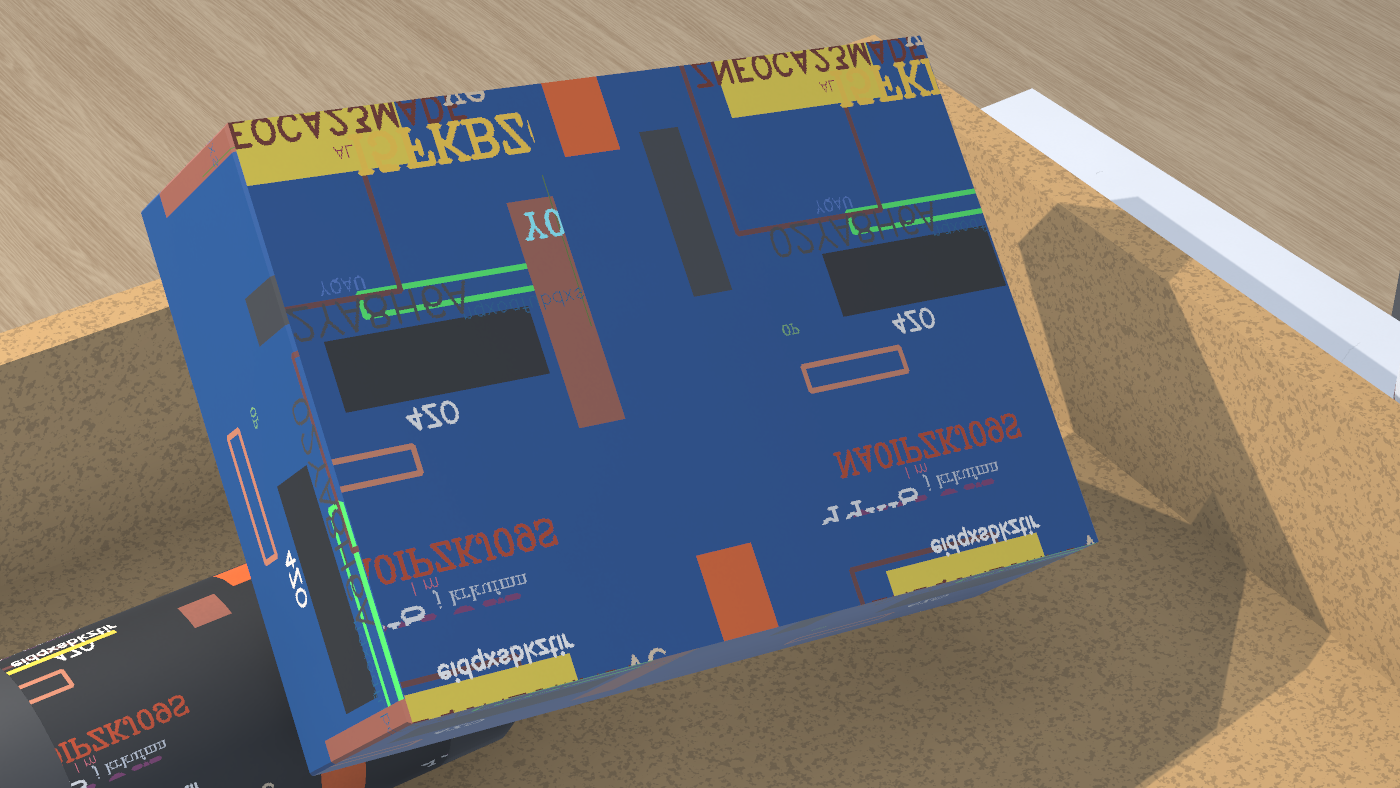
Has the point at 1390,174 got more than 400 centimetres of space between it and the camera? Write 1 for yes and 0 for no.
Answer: 0
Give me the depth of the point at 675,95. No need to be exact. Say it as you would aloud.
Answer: seventy-four centimetres
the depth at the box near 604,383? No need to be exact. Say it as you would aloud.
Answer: seventy centimetres
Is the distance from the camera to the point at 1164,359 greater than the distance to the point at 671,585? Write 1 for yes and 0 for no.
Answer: 1
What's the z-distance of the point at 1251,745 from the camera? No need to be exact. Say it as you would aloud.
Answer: seventy-eight centimetres
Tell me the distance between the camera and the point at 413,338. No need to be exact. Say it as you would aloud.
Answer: sixty-eight centimetres
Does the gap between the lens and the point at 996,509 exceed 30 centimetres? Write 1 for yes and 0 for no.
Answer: 1
